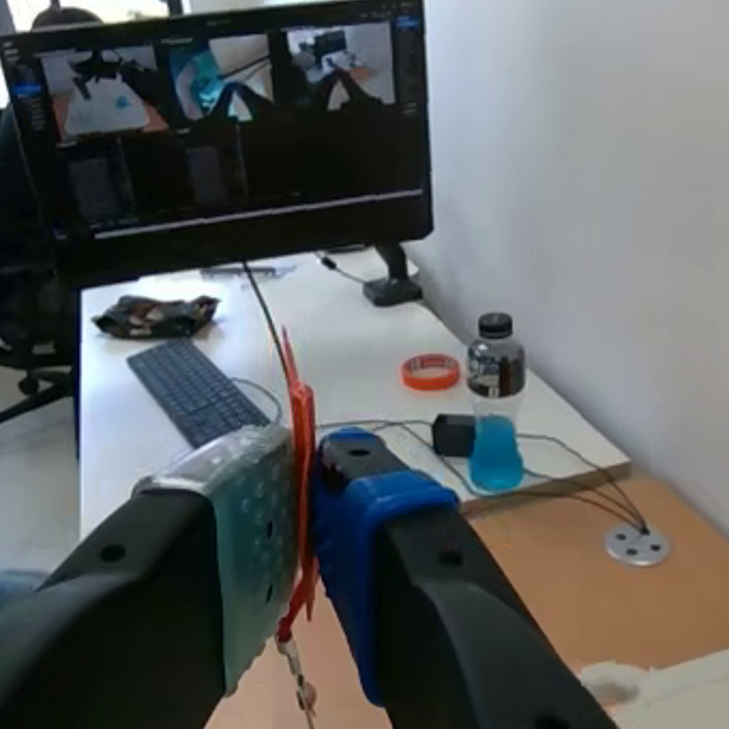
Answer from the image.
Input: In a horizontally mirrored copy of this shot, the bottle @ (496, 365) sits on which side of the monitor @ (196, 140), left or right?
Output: left
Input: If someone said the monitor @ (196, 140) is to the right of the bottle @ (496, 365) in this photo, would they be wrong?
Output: yes
